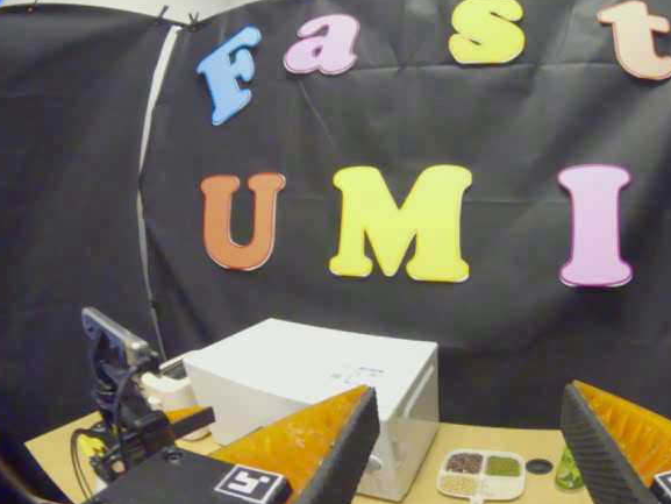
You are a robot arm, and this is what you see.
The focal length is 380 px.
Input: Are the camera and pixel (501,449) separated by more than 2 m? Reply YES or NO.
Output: NO.
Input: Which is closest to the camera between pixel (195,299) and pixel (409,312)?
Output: Pixel (409,312).
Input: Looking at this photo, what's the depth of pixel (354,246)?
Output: Approximately 0.959 m.
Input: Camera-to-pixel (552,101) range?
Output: Approximately 0.672 m.
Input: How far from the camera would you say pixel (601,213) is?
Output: Approximately 0.641 m.
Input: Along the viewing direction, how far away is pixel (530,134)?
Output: Approximately 0.716 m.
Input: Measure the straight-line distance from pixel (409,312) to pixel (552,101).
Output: Approximately 0.671 m.
